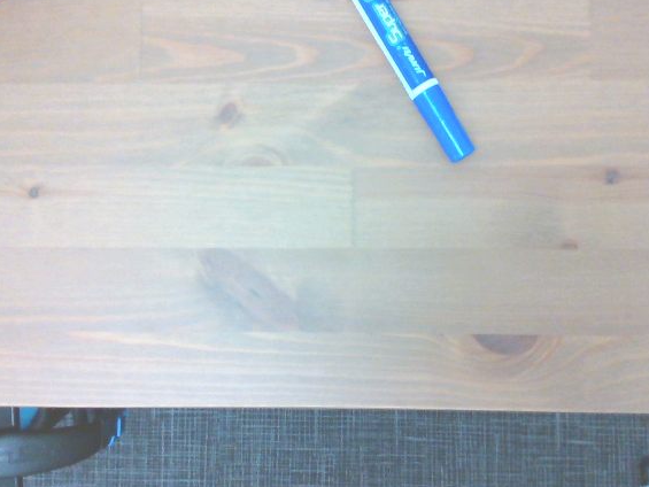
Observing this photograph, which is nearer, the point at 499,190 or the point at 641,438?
the point at 499,190

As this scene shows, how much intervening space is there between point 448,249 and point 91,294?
0.194 m

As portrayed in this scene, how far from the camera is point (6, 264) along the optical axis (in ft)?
1.254

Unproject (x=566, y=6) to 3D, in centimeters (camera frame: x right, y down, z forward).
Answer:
(13.1, -12.8, 37.6)

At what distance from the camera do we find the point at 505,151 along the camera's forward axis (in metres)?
0.375

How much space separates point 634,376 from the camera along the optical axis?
370 millimetres

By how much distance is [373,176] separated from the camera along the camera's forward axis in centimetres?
37.7

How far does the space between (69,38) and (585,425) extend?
0.929 metres

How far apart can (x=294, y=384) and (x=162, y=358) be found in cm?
7.2

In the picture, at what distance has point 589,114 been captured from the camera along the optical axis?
1.227 ft

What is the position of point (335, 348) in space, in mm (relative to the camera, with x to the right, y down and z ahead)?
(6, 56, 375)

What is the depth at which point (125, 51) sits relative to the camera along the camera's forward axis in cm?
38.3

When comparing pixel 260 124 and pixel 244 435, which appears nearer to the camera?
pixel 260 124

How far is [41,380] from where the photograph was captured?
0.381 metres

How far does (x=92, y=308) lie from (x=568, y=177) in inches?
10.44

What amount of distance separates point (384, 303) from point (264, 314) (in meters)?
0.065

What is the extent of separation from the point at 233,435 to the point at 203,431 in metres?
0.046

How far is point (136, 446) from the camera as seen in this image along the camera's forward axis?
1.064 m

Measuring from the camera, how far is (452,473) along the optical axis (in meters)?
1.046

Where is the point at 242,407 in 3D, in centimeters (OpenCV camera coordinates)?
(-4.4, 8.8, 37.7)
